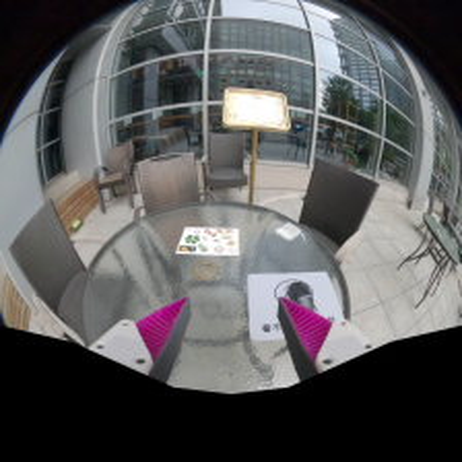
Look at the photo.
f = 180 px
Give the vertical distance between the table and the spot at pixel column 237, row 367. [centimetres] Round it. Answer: 0 cm
